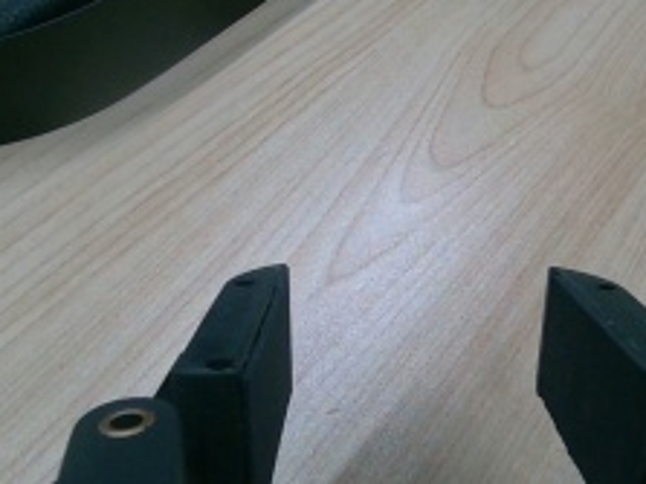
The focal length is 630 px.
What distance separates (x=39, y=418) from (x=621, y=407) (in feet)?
0.379

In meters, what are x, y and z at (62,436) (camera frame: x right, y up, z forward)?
(-0.054, -0.041, 0.131)

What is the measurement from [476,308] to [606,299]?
58 mm

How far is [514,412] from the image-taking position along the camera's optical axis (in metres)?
0.126

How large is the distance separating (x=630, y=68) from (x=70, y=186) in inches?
6.64

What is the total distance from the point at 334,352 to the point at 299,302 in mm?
16

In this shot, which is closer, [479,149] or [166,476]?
[166,476]

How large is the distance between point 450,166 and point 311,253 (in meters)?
0.047

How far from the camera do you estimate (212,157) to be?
181 millimetres

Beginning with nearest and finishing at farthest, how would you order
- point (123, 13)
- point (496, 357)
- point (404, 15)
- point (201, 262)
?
point (496, 357)
point (201, 262)
point (123, 13)
point (404, 15)

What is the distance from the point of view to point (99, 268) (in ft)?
0.522

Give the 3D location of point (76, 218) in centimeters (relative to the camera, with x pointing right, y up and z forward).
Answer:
(-6.5, 0.6, 17.0)

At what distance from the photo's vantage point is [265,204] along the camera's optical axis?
0.553 ft

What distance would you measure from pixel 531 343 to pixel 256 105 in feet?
0.356

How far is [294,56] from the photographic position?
209 mm

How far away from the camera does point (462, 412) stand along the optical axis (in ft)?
0.416

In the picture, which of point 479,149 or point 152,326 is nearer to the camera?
point 152,326

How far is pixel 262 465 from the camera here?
7.8 centimetres

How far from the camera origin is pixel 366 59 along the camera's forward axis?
0.204m

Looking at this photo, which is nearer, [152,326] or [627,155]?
[152,326]

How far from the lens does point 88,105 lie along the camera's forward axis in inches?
7.61

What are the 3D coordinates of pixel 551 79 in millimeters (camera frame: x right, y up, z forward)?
(70, 49, 191)

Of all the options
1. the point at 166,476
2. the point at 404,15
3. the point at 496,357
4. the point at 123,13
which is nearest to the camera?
the point at 166,476
